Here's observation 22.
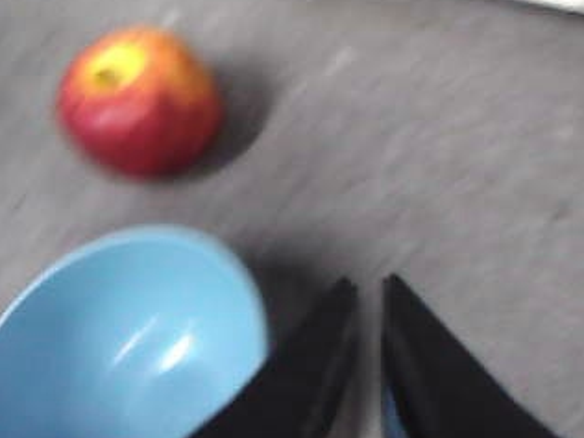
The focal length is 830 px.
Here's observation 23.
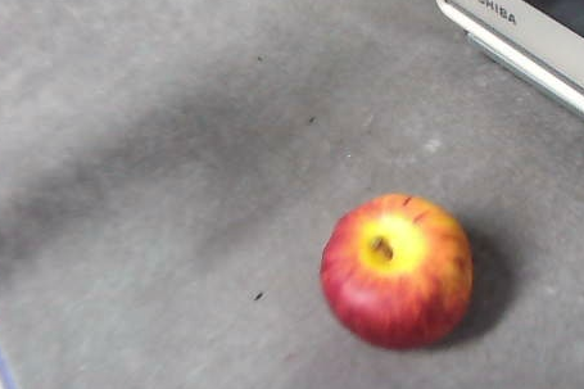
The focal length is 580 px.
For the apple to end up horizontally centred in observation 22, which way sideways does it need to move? Right
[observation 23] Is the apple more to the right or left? Right
